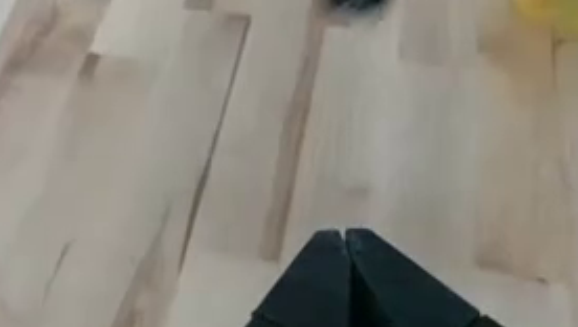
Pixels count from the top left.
[request] Compare the spot at pixel (405, 168) with the spot at pixel (290, 315): which one is closer to the camera?
[reply] That's the spot at pixel (290, 315).
[request] Quick one: the spot at pixel (442, 72) or the spot at pixel (354, 225), which is farther out from the camera?
[reply] That's the spot at pixel (442, 72).
[request] Guess how far the spot at pixel (135, 225) is from the lens.
[reply] The camera is 32.5 cm from the spot at pixel (135, 225).
